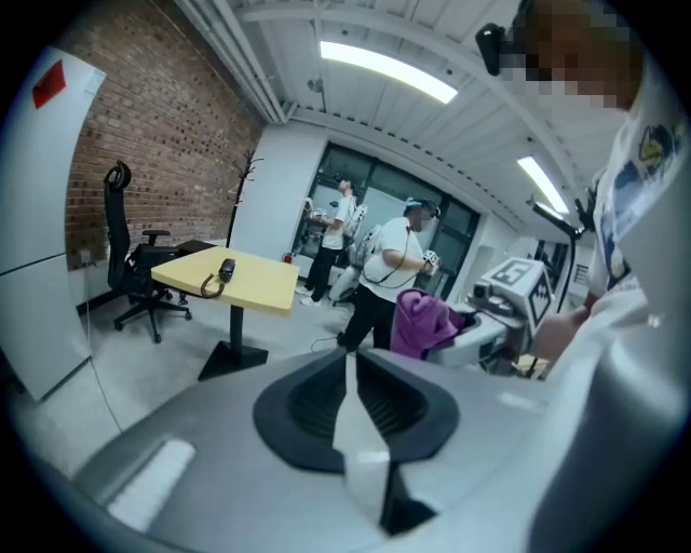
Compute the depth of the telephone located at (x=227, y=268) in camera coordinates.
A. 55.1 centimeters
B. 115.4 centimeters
A.
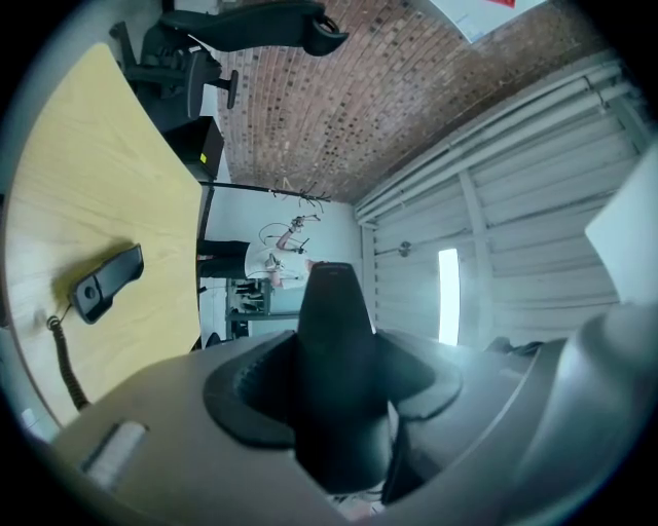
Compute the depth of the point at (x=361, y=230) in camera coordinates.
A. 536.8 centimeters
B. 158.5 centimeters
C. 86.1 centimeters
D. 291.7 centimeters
D.
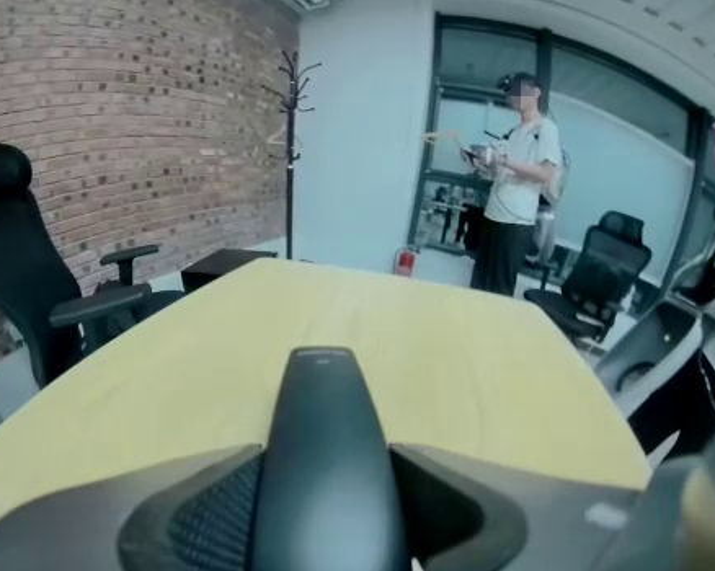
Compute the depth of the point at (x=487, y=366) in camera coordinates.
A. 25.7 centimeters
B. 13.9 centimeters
A.
